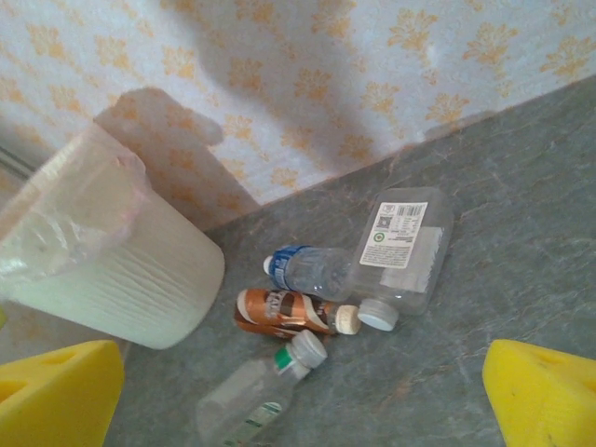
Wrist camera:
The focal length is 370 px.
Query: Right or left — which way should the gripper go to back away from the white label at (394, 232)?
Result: left
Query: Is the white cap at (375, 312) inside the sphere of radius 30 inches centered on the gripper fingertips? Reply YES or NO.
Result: YES
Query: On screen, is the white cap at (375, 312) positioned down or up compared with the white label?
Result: down
